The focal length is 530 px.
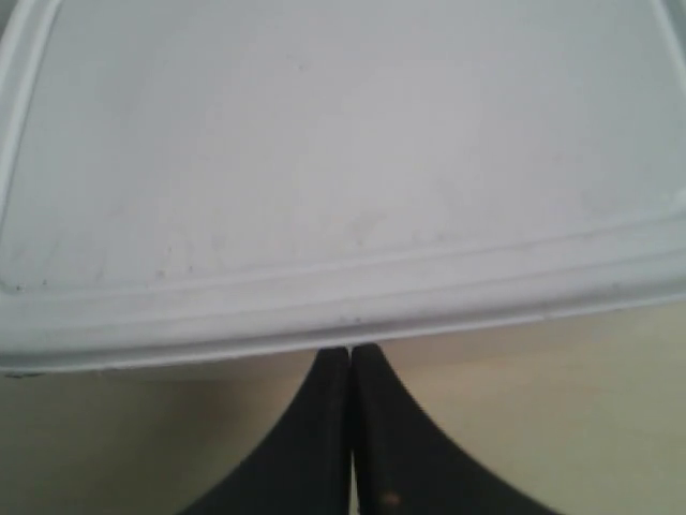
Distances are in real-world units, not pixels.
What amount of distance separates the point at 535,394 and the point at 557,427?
0.40 inches

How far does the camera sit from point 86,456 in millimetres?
178

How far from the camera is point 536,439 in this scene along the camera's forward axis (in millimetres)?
150

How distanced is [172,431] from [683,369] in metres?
0.156

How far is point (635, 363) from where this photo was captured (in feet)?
0.502

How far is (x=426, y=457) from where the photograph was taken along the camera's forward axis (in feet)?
0.240

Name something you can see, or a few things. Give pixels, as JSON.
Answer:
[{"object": "white container", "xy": [343, 161]}]

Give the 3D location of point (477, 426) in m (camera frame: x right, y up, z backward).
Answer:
(0.040, -0.055, -0.155)

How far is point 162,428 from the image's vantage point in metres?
0.176

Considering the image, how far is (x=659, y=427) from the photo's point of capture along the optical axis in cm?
14.5

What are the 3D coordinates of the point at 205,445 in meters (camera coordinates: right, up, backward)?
(-0.044, -0.067, -0.171)

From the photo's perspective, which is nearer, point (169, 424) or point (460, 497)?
point (460, 497)

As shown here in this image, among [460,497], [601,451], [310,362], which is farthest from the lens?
[310,362]

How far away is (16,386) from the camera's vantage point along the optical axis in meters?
0.196

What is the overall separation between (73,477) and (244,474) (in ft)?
0.457

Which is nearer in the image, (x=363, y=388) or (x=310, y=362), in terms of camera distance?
(x=363, y=388)

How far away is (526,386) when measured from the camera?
157 millimetres

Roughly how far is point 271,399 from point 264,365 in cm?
1.1
